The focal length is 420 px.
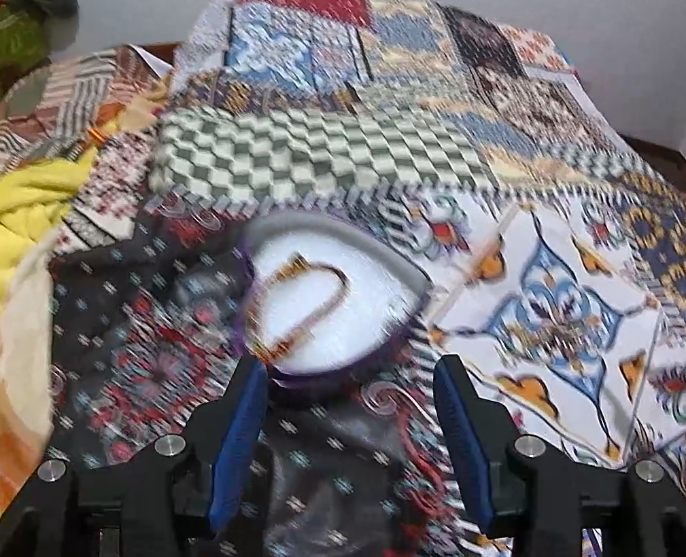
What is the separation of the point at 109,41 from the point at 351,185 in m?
1.584

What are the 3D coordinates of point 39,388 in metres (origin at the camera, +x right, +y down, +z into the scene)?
(-0.188, 0.070, 0.203)

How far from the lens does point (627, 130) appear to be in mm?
1670

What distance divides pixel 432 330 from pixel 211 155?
0.195 metres

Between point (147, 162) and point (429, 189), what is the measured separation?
0.220 m

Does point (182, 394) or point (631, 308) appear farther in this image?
point (631, 308)

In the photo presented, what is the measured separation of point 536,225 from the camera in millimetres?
266

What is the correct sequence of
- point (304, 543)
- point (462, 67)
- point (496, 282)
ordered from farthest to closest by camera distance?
point (462, 67) > point (496, 282) > point (304, 543)

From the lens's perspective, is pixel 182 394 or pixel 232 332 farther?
pixel 232 332

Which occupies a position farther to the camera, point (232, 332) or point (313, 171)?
point (313, 171)

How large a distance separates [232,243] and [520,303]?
185mm

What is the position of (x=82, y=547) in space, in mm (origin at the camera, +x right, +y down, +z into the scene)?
(-46, 48, 52)

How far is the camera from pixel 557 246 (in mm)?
264

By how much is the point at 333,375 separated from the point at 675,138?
8.240 ft

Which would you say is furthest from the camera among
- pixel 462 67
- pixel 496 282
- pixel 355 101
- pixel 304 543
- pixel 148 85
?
pixel 148 85

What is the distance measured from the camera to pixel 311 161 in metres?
0.288

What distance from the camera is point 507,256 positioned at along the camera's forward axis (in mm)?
255

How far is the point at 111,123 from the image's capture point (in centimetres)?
50.0

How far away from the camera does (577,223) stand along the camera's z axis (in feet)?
0.914

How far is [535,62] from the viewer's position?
673 mm

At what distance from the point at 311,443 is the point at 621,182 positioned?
40.6cm

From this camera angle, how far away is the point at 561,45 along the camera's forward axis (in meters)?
1.356

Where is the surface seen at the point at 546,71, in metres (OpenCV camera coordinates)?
(0.394, -0.398, 0.667)
